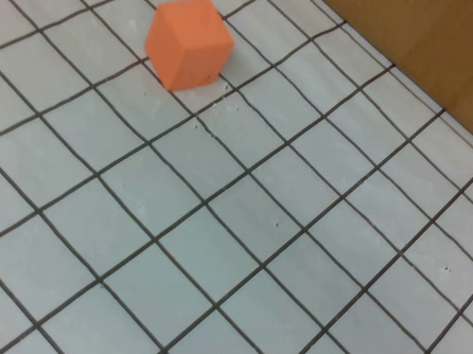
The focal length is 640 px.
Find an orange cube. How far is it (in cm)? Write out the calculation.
Position in the image: (190, 43)
Opposite edges: (151, 61), (224, 24)
Size in the image = √((224 - 151)² + (61 - 24)²) = 82 px
Real size ≈ 4.9 cm
Depth = focal length × real size / size in the image = 640 × 4.9 / 82 = 38.2 cm
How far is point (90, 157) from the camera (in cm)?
35.5
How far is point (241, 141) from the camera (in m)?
0.394
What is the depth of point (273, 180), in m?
0.387
